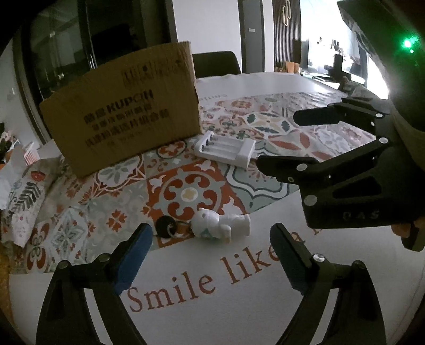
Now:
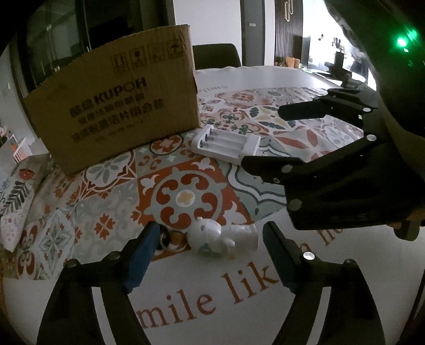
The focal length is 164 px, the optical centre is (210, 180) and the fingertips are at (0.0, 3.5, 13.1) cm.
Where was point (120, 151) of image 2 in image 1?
[129, 156]
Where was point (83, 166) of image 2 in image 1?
[94, 169]
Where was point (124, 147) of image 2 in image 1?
[133, 151]
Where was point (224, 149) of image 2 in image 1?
[222, 152]
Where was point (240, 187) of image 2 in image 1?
[237, 184]
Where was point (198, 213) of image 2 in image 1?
[200, 206]
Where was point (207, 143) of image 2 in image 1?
[208, 148]
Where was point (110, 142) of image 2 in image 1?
[120, 147]
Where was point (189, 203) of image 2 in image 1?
[193, 198]
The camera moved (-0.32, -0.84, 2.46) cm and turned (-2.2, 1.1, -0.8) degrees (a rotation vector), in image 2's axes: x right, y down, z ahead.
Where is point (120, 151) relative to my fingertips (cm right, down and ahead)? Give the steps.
In image 1: (129, 156)
Lens distortion: too large to triangulate
Depth ≈ 20.4 cm
Right of the camera ≈ -12.8 cm
Down from the camera ≈ -4.1 cm
From the fingertips = (right, down, depth) − fingertips = (-12.8, -4.1, 20.4) − (0.0, 3.5, 13.1) = (-12.8, -7.6, 7.3) cm
Is that point where the fingertips would close? no
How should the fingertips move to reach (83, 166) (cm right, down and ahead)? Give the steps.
In image 1: (94, 169)
Lens distortion: too large to triangulate
Depth ≈ 18.8 cm
Right of the camera ≈ -18.9 cm
Down from the camera ≈ -2.0 cm
From the fingertips = (right, down, depth) − fingertips = (-18.9, -2.0, 18.8) − (0.0, 3.5, 13.1) = (-18.9, -5.5, 5.7) cm
Is that point where the fingertips would close? no
